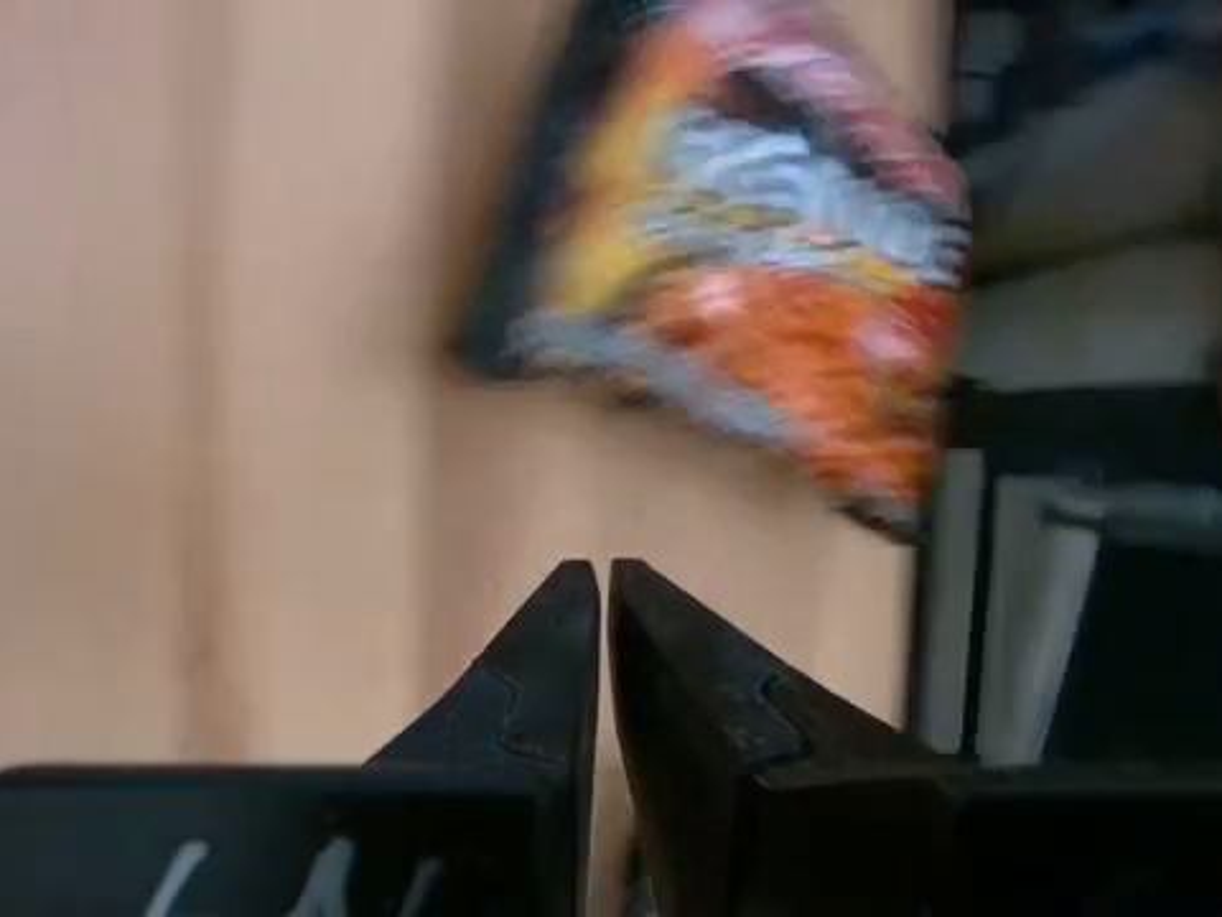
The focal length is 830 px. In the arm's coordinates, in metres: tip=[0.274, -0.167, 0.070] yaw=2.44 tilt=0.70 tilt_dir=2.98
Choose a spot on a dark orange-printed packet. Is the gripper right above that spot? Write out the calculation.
Dark orange-printed packet: pixel (754, 230)
Where the gripper would land: (375, 556)
Offset right in the image: about 0.075 m
Offset up in the image: about 0.070 m
Image right, in the arm's axes = (cos(yaw), sin(yaw)) = (cos(2.44), sin(2.44)) = (-0.764, 0.645)
Image up, in the arm's axes = (-sin(yaw), cos(yaw)) = (-0.645, -0.764)
Move = offset right * image right + offset up * image up = 0.075 * (-0.764, 0.645) + 0.070 * (-0.645, -0.764) = (-0.102, -0.005) m
Goal = tip + move = (0.274, -0.167) + (-0.102, -0.005) = (0.172, -0.172) m
Distance to move = sqrt((-0.102)^2 + (-0.005)^2) = 0.102 m
Lined up (within 0.02 m)? 0.102 >= 0.02, so no
